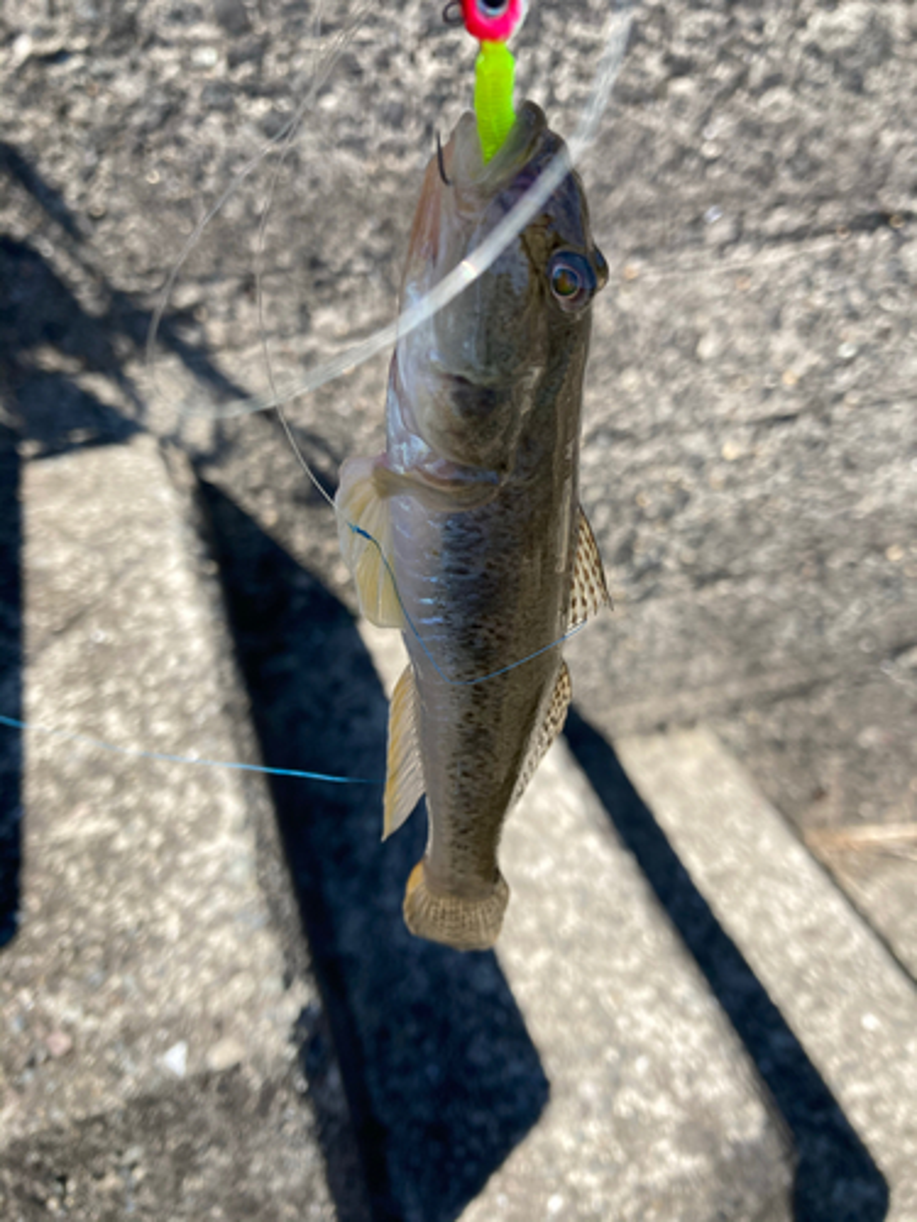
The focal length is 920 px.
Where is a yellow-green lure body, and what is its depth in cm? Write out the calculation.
Position in the image: (495, 96)
Endpoints: (485, 162), (495, 42)
Size in the image = √((495 - 485)² + (162 - 42)²) = 120 px
Real size ≈ 1.9 cm
Depth = focal length · real size / size in the image = 920 · 1.9 / 120 = 14.6 cm
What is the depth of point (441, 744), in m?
0.217
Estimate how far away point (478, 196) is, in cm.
15.7
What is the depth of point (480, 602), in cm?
19.3
